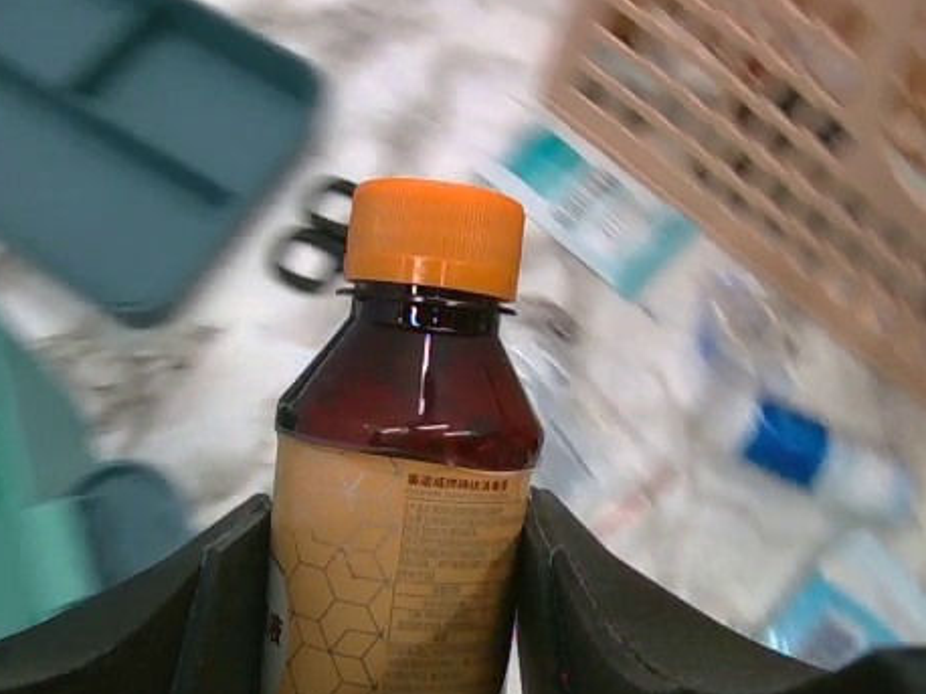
How long is the orange cap physically (inches)?
1 in.
Report the point-to-point distance between the bottle at pixel (409,434) and the orange cap at pixel (417,231). [inches]
1 in.
Determine whether the orange cap is narrower than 1 in.
A: No
B: Yes
B
depth from camera for the orange cap
A: 3 in
B: 5 in
B
